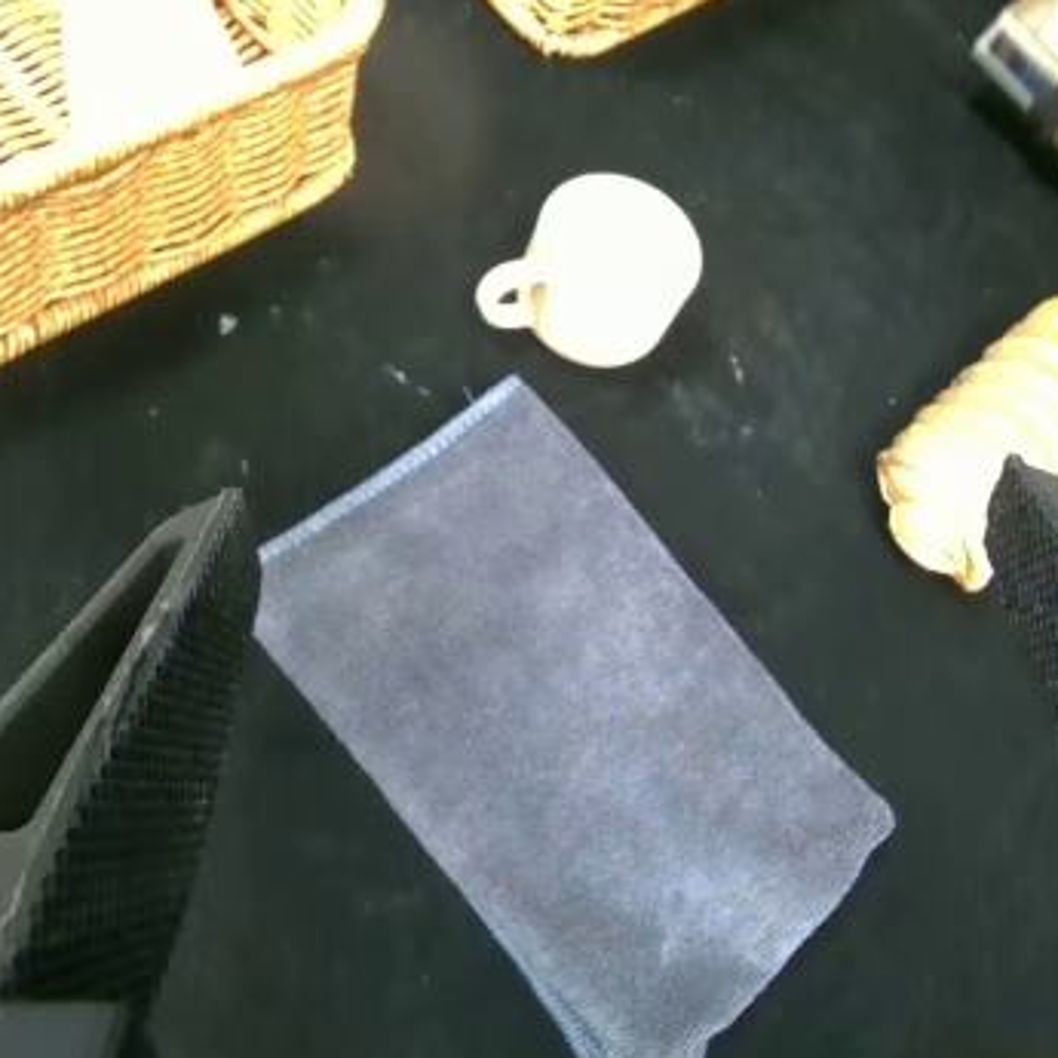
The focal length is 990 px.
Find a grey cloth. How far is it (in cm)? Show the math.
Location: (617, 789)
Opposite edges: (382, 474), (768, 978)
Size in the image = sqrt((768 - 382)^2 + (978 - 474)^2) = 635 px
Actual size ≈ 17.7 cm
Distance from the camera = focal length * actual size / size in the image = 990 * 17.7 / 635 = 27.6 cm
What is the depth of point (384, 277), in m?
0.331
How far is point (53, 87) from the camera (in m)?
0.312
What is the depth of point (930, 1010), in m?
0.282
